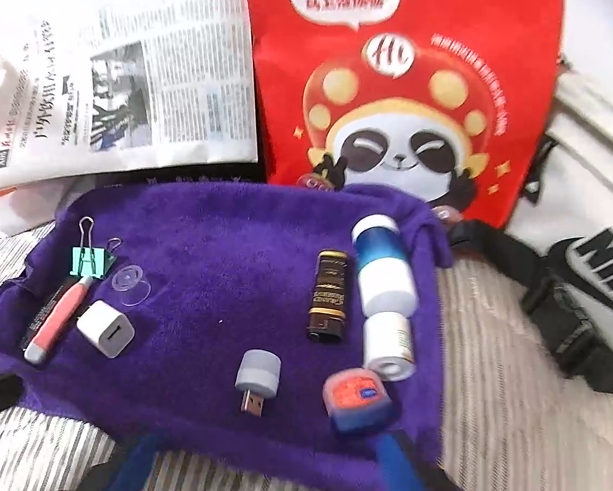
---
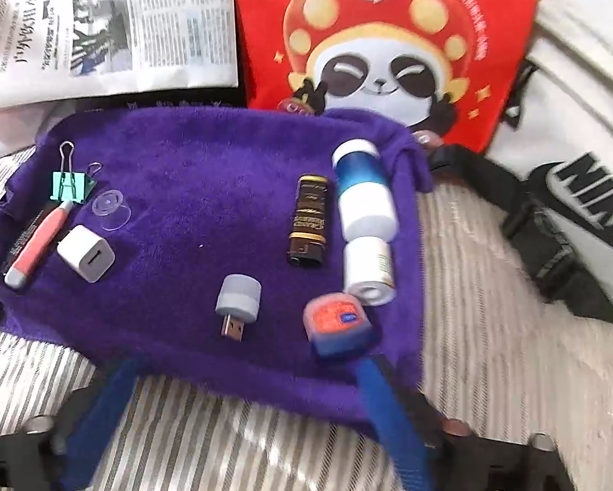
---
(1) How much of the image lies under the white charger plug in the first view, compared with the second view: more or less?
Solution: less
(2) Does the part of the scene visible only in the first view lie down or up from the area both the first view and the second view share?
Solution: up
